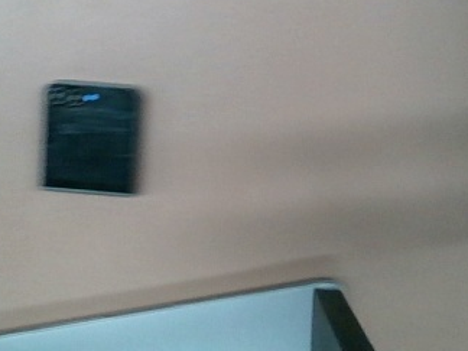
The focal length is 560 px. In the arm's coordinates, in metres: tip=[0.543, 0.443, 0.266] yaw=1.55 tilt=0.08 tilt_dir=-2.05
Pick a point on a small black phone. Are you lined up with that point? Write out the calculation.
Small black phone: at (91, 117)
Where the gripper would land: (196, 148)
Offset right in the image ≈ -0.080 m
Offset up in the image ≈ 0.024 m
Image right, in the arm's axes = (cos(yaw), sin(yaw)) = (cos(1.55), sin(1.55)) = (0.021, 1.000)
Image up, in the arm's axes = (-sin(yaw), cos(yaw)) = (-1.000, 0.021)
Move = offset right × image right + offset up × image up = -0.080 × (0.021, 1.000) + 0.024 × (-1.000, 0.021) = (-0.026, -0.079) m
Target = tip + move = (0.543, 0.443) + (-0.026, -0.079) = (0.517, 0.364) m
Distance to move = √((-0.026)² + (-0.079)²) = 0.083 m
Lined up (within 0.02 m)? 0.083 ≥ 0.02, so no
